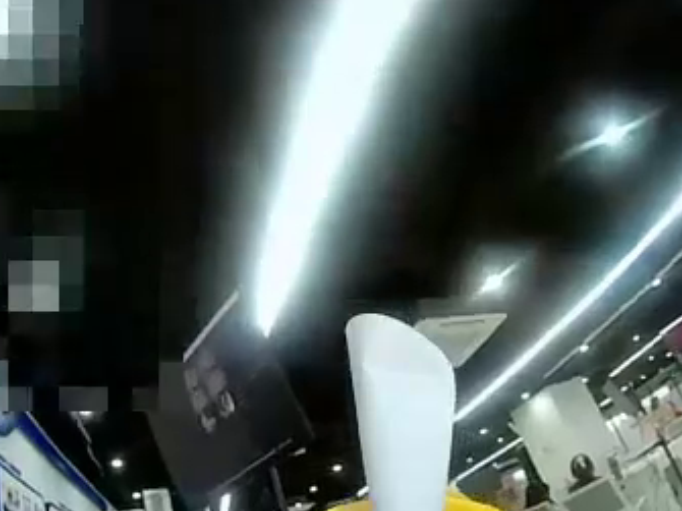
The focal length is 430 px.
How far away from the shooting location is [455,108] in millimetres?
2224

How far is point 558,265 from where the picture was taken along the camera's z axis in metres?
3.255

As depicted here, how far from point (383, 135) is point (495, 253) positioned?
4.413ft

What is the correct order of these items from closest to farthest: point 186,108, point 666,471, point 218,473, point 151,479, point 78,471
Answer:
1. point 218,473
2. point 186,108
3. point 666,471
4. point 78,471
5. point 151,479

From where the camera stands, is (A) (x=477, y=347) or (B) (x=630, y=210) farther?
(A) (x=477, y=347)

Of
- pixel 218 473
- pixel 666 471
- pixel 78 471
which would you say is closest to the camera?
pixel 218 473

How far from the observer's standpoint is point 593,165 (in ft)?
8.629

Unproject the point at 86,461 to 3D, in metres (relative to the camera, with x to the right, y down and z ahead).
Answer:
(-2.889, 2.083, 3.693)

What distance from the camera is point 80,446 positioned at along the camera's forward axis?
140.00 inches

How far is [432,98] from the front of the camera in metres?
2.162

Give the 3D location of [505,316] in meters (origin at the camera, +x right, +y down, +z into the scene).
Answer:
(1.409, 0.514, 3.464)

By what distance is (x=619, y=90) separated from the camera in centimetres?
225.4

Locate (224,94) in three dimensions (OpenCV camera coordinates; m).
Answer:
(-0.559, -0.754, 1.868)

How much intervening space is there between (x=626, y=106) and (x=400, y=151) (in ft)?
5.385

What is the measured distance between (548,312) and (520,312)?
1.202ft

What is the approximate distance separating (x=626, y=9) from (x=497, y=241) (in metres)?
1.886

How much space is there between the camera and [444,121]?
226.2 cm

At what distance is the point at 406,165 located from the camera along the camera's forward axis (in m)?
2.412

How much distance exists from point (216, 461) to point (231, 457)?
5.7 cm

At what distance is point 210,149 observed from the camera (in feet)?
6.706

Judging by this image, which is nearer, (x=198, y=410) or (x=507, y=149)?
(x=198, y=410)

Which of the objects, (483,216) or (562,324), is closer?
(483,216)

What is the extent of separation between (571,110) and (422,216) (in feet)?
3.922
